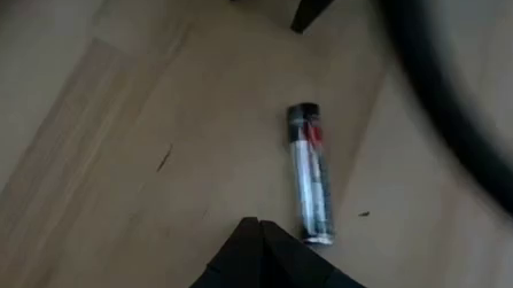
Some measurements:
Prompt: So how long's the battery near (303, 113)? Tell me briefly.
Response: My estimate is 4.0 cm.

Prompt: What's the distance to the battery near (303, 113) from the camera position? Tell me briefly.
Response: Somewhere near 10.8 cm.

